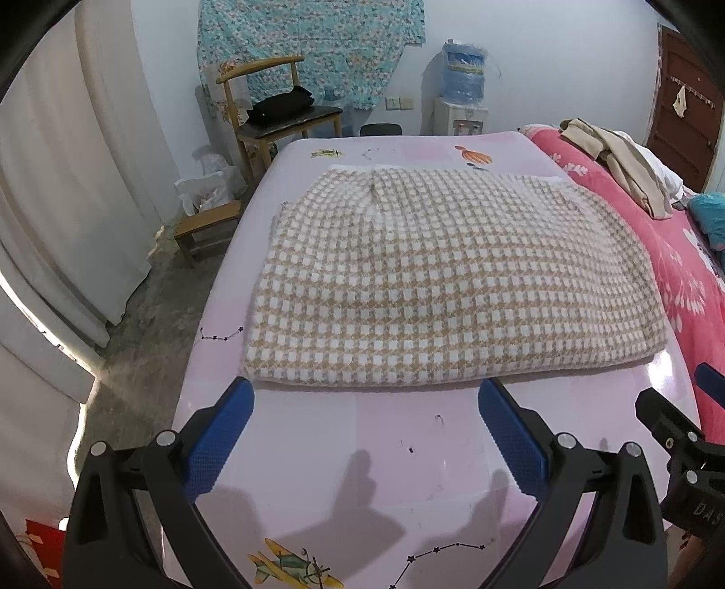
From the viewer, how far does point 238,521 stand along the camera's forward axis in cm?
13.5

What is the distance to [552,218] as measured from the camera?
25.9cm

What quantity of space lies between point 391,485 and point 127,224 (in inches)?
56.70

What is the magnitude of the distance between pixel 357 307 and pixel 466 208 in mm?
162

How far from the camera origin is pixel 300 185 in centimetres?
41.3

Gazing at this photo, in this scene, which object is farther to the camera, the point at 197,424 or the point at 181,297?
the point at 181,297

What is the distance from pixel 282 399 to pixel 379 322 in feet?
0.31

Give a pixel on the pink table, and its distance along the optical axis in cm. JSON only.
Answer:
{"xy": [362, 475], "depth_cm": 15.2}

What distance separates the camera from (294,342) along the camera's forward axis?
0.694 feet

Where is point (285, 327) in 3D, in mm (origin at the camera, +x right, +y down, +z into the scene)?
(-60, 21, 217)

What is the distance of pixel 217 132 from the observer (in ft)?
4.40

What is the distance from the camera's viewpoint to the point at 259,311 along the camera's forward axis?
22.0 cm

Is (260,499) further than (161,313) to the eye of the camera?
No

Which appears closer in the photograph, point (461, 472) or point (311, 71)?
point (461, 472)

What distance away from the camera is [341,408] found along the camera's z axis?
7.21 inches

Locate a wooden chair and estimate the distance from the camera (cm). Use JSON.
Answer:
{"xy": [282, 127], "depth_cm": 89.9}

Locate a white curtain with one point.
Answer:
(68, 181)

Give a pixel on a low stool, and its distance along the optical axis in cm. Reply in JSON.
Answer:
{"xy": [206, 224], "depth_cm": 91.3}

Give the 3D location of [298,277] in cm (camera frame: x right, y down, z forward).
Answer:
(-5.1, -2.1, 22.9)

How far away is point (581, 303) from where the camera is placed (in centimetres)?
19.3

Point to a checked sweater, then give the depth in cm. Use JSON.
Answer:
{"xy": [448, 281], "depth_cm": 21.8}

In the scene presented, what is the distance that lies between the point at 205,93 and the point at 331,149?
4.813 feet
